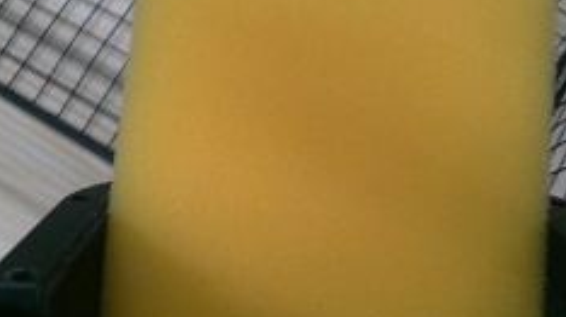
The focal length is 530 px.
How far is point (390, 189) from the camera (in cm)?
8.0
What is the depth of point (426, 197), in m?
0.080
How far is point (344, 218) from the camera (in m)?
0.080
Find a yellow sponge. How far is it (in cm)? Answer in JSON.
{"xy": [325, 250], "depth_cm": 7.9}
